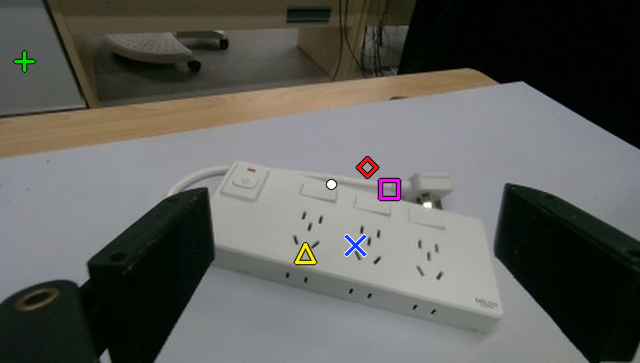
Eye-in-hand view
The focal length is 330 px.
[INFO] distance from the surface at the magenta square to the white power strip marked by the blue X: 80 mm
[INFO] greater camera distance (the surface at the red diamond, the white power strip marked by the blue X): the surface at the red diamond
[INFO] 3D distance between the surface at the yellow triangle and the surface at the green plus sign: 1363 mm
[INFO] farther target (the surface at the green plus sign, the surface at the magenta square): the surface at the green plus sign
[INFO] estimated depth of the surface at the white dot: 274 mm
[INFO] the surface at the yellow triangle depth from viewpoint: 221 mm
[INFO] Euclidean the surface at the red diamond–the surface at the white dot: 76 mm
